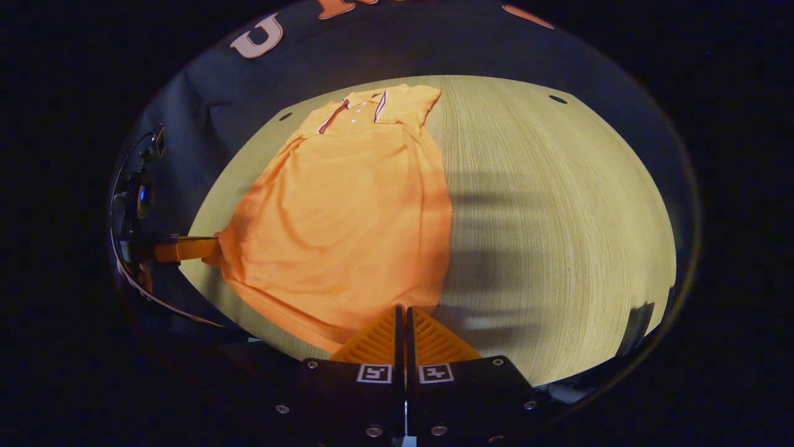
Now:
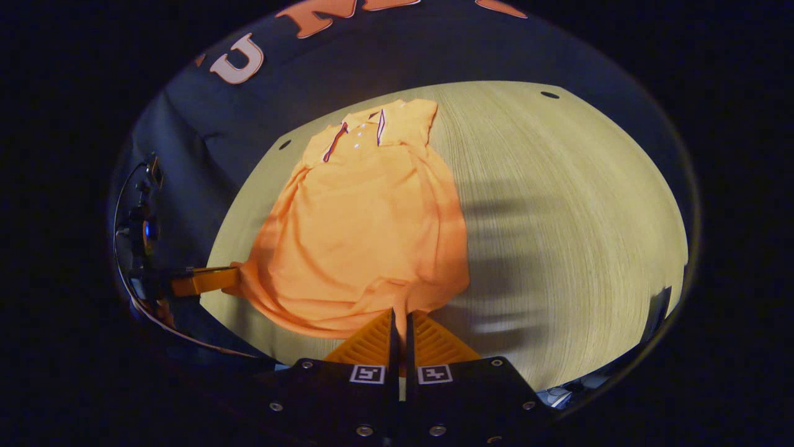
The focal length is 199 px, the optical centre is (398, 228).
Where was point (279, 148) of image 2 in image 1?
[279, 119]
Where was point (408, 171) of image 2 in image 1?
[398, 147]
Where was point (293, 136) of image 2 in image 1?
[294, 109]
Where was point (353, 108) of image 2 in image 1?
[357, 88]
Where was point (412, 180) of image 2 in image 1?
[401, 156]
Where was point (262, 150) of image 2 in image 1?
[262, 121]
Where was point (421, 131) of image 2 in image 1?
[419, 113]
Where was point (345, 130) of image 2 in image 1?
[345, 106]
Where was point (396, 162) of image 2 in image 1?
[389, 138]
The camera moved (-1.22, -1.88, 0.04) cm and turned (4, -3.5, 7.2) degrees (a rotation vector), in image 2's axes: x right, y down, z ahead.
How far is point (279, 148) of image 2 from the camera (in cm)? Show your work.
Match in image 1: (279, 119)
Lens distortion: too large to triangulate
Depth by eye ≈ 54.5 cm
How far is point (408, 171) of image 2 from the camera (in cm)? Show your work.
Match in image 1: (398, 147)
Lens distortion: too large to triangulate
Depth by eye ≈ 24.7 cm
